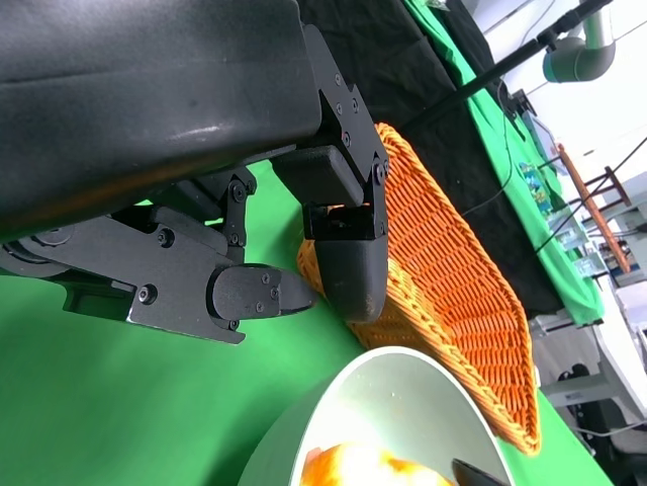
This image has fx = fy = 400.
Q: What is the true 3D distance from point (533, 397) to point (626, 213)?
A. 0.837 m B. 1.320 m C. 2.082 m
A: B
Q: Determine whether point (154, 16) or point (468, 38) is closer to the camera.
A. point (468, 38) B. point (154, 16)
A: B
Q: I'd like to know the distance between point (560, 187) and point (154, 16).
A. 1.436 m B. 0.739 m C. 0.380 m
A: A
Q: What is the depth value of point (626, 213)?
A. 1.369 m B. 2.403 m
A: A
